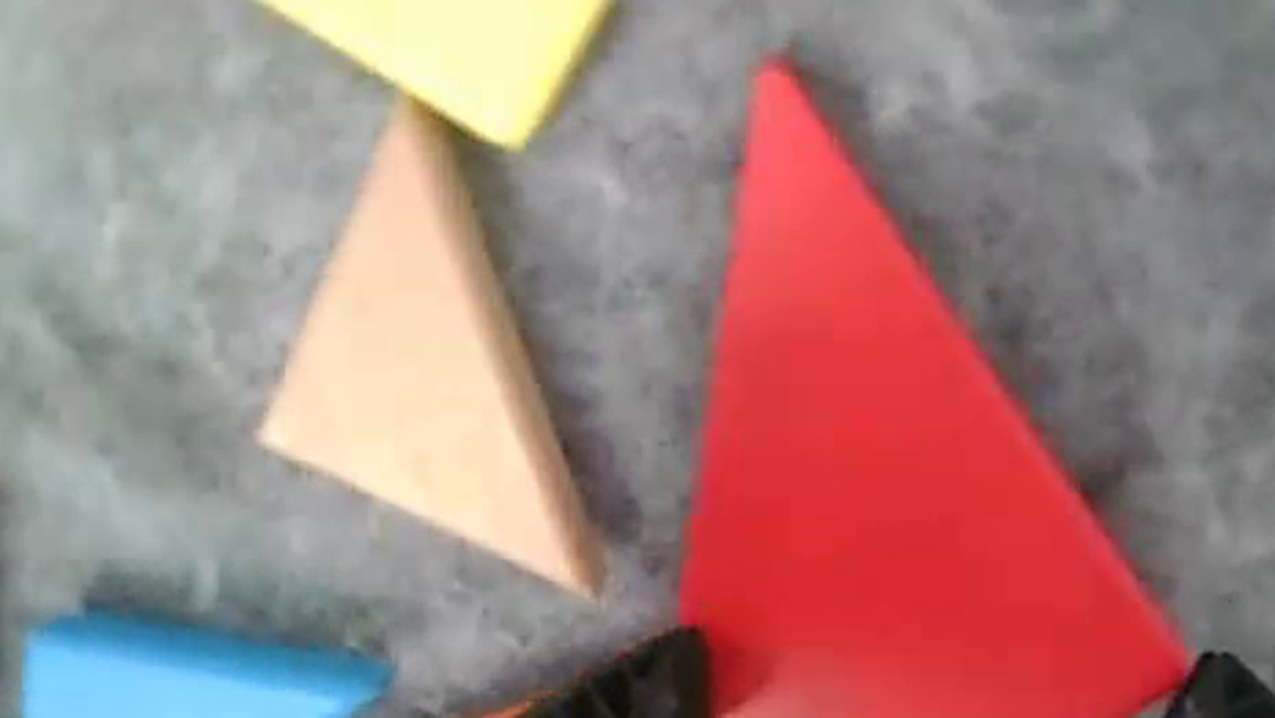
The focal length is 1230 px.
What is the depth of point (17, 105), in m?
0.111
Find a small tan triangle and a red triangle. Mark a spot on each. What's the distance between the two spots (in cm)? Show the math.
Small tan triangle: pixel (407, 395), depth ≈ 11.3 cm
Red triangle: pixel (914, 601), depth ≈ 11.8 cm
Offset across the image ≈ 5.1 cm
Depth offset = 11.8 - 11.3 = 0.5 cm
Total distance = √(offset across the image² + depth offset²) = √(5.1² + 0.5²) = 5.1 cm
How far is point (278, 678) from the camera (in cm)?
12.1
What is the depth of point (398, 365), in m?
0.112
